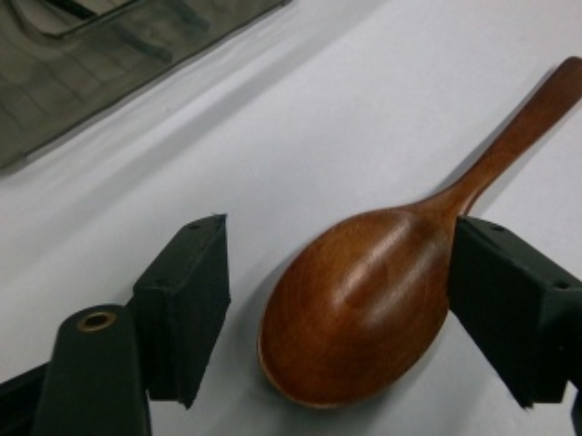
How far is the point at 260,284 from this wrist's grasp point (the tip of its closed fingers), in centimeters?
2.7

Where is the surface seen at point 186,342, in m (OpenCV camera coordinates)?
(-0.018, 0.021, 0.068)

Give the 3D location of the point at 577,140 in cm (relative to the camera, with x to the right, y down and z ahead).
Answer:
(11.5, -3.1, 15.4)

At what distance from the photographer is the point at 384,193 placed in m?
0.137

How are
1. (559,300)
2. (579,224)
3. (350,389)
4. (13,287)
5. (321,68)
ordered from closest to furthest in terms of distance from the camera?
(559,300), (350,389), (13,287), (579,224), (321,68)

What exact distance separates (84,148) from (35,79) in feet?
0.119

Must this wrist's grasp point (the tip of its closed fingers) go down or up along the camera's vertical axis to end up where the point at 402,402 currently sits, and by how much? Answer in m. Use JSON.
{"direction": "down", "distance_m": 0.042}

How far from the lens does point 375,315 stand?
9.2cm

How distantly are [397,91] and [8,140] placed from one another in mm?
142

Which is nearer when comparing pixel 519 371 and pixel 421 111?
pixel 519 371

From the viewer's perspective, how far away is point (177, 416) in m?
0.101

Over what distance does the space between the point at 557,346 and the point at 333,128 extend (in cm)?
10.5

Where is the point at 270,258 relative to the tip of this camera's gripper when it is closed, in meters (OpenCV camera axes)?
(-0.020, 0.005, 0.010)

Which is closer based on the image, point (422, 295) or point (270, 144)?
point (422, 295)

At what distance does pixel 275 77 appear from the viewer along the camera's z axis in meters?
0.160

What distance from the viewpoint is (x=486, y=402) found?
0.106 m

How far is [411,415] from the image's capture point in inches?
4.08

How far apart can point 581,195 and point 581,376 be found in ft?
0.344

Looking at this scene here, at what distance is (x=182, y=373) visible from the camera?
0.223ft

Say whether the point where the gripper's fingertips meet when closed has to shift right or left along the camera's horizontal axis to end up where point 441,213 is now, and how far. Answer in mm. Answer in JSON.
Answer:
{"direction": "right", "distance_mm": 31}

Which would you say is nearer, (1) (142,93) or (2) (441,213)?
(2) (441,213)

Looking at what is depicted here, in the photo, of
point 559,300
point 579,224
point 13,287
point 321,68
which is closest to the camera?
point 559,300

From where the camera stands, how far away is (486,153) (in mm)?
143

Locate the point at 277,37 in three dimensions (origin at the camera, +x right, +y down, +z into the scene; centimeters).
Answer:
(-0.6, -7.8, 17.1)

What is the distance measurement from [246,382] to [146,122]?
9.7cm

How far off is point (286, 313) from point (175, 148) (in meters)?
0.077

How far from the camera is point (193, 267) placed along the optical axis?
0.074 meters
